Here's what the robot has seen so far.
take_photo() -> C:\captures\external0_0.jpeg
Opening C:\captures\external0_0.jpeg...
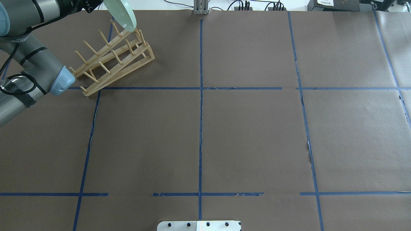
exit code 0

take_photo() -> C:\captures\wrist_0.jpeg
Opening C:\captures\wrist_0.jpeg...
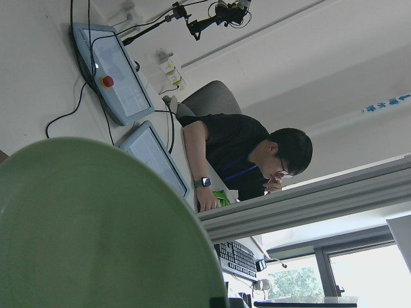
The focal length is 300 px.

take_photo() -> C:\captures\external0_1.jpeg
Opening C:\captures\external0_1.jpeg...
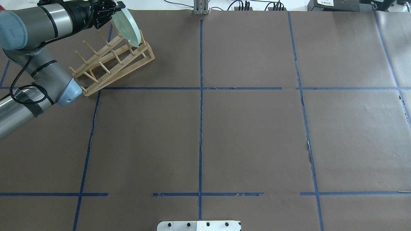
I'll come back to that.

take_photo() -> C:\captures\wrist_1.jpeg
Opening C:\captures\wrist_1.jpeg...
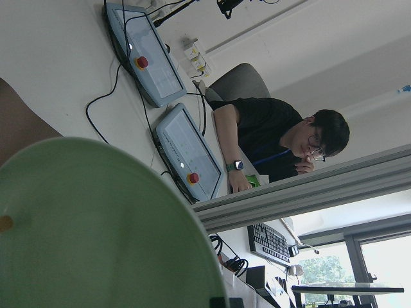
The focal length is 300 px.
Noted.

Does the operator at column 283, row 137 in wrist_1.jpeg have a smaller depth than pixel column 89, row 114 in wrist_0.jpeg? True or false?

false

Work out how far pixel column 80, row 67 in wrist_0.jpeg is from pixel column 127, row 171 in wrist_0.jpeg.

70.4 centimetres

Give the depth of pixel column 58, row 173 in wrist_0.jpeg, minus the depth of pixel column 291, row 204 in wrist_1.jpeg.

-25.3 centimetres

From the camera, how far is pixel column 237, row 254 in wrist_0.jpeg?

134.9 centimetres

